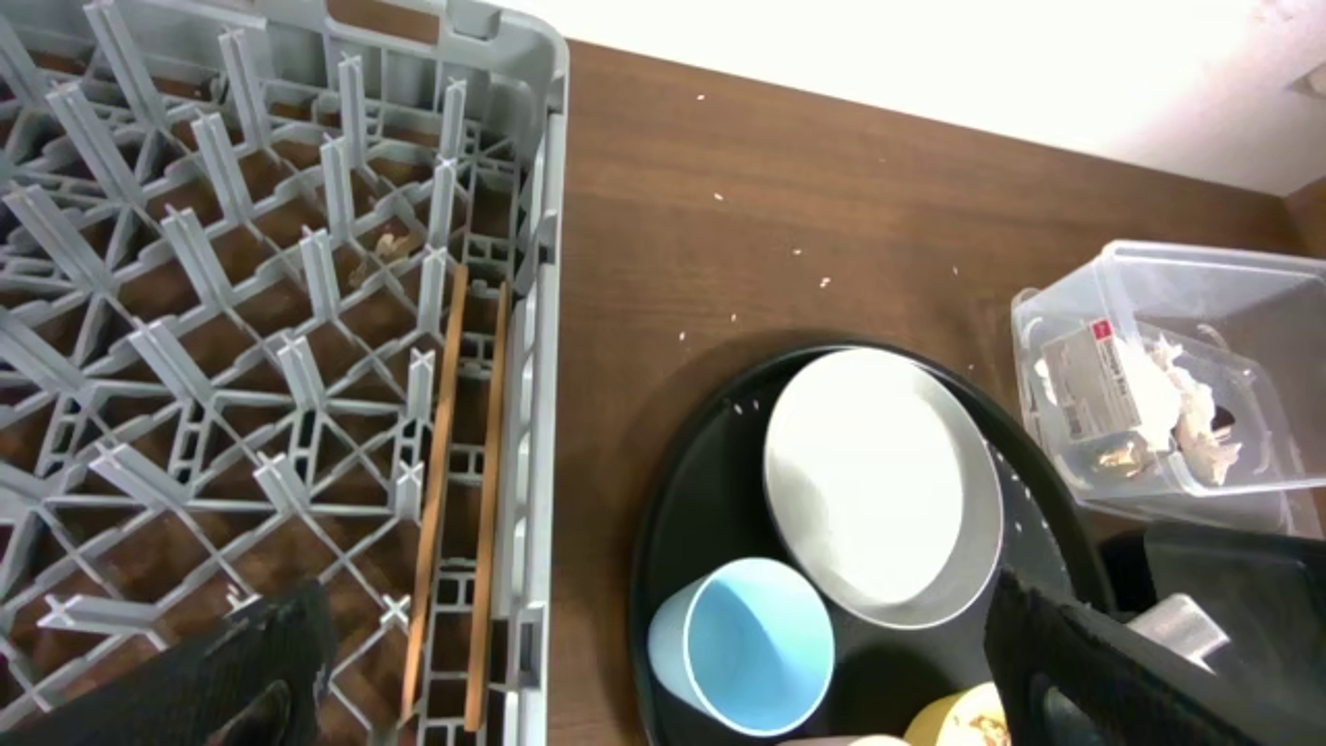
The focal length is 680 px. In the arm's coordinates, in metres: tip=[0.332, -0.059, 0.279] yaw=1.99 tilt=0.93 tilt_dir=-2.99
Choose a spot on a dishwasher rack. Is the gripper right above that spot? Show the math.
Dishwasher rack: pixel (187, 434)
Going straight down, the gripper lands at: (478, 657)
Error right in the picture ≈ -0.149 m
Error up in the picture ≈ 0.097 m
Picture right, in the arm's axes = (cos(yaw), sin(yaw)) = (cos(1.99), sin(1.99)) = (-0.407, 0.913)
Picture up, in the arm's axes = (-sin(yaw), cos(yaw)) = (-0.913, -0.407)
Move = error right * picture right + error up * picture up = -0.149 * (-0.407, 0.913) + 0.097 * (-0.913, -0.407) = (-0.028, -0.176) m
Goal = tip + move = (0.332, -0.059) + (-0.028, -0.176) = (0.304, -0.235) m
Length of the move = sqrt((-0.028)^2 + (-0.176)^2) = 0.178 m
Lined up (within 0.02 m)? 0.178 >= 0.02, so no
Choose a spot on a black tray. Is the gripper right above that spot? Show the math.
Black tray: pixel (707, 527)
Going straight down, the gripper lands at: (478, 657)
Error right in the picture ≈ 0.130 m
Error up in the picture ≈ 0.076 m
Picture right, in the arm's axes = (cos(yaw), sin(yaw)) = (cos(1.99), sin(1.99)) = (-0.407, 0.913)
Picture up, in the arm's axes = (-sin(yaw), cos(yaw)) = (-0.913, -0.407)
Move = error right * picture right + error up * picture up = 0.130 * (-0.407, 0.913) + 0.076 * (-0.913, -0.407) = (-0.122, 0.088) m
Goal = tip + move = (0.332, -0.059) + (-0.122, 0.088) = (0.210, 0.029) m
Length of the move = sqrt((-0.122)^2 + 0.088^2) = 0.150 m
Lined up (within 0.02 m)? 0.150 >= 0.02, so no
